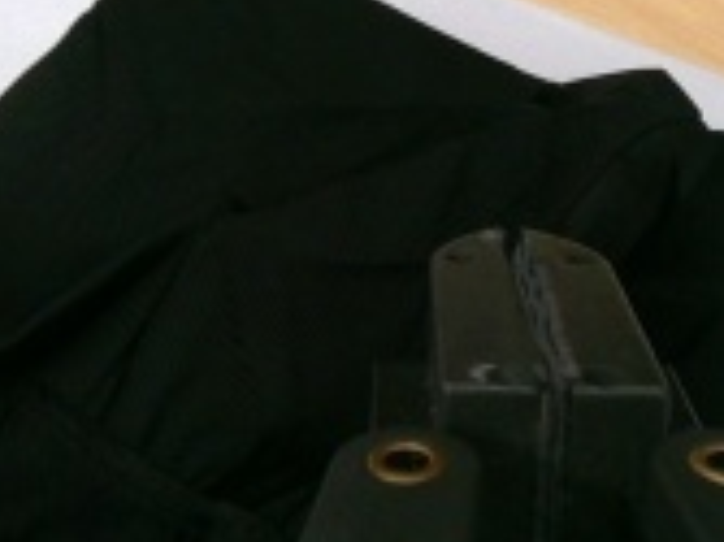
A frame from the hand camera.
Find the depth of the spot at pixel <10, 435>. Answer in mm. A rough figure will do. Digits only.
182
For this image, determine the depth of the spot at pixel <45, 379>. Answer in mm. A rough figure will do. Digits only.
186
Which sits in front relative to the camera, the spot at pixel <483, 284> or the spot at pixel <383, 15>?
spot at pixel <483, 284>
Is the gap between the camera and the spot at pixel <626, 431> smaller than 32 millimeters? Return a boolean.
False
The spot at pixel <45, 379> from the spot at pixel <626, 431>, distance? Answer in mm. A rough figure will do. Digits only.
137
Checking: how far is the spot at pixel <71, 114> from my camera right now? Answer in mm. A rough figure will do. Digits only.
211
